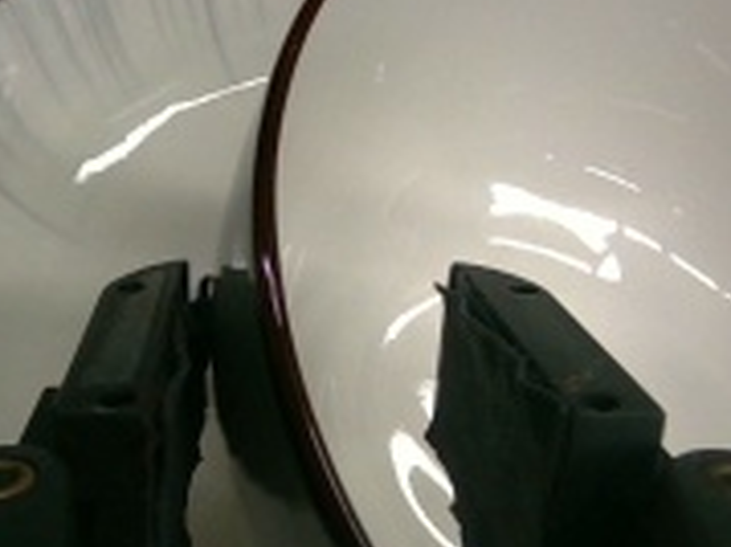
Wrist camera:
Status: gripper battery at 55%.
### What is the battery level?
The gripper battery is at 55%.

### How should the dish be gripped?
Gently by its rim.

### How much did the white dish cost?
I can't tell its price from the photo.

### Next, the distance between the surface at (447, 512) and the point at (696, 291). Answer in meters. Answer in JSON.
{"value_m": 0.058}

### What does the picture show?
Two black gripper fingers are positioned around the dark rim of a shiny white dish, with another glossy pale surface on the left.

